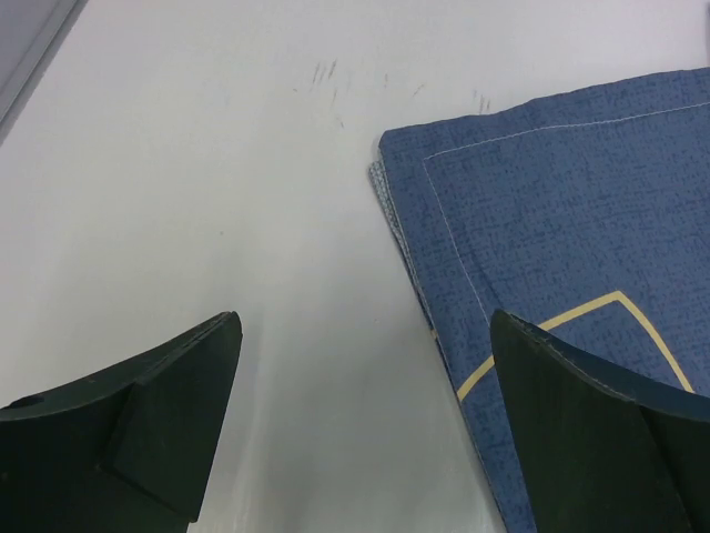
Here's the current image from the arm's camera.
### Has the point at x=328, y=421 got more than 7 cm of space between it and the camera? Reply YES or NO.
YES

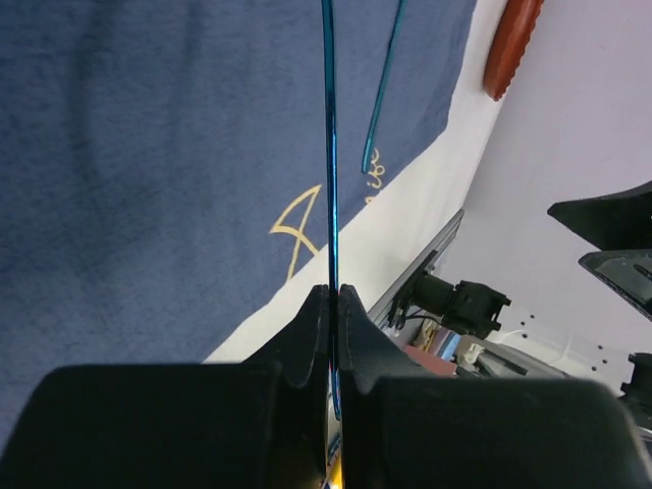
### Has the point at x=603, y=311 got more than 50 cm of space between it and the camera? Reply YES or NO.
YES

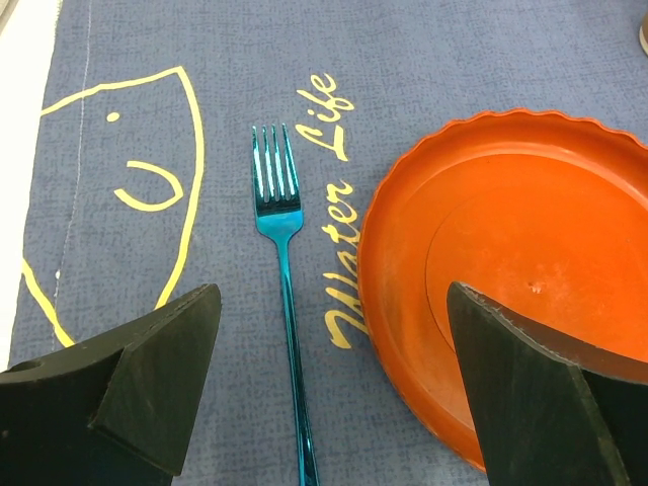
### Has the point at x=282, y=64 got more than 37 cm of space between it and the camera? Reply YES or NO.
NO

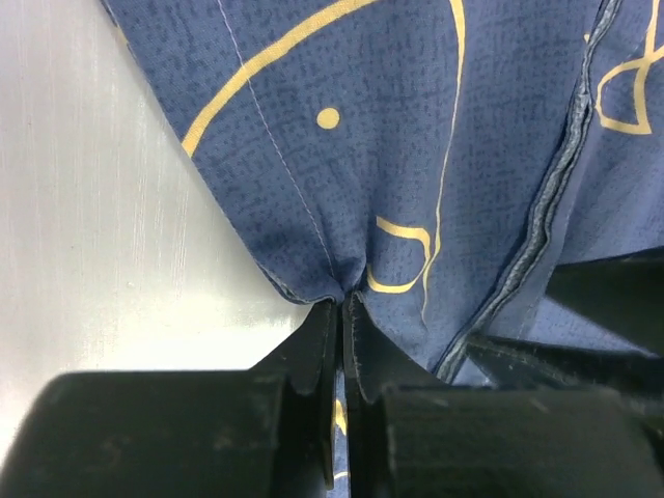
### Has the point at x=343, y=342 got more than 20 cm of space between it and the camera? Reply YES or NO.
NO

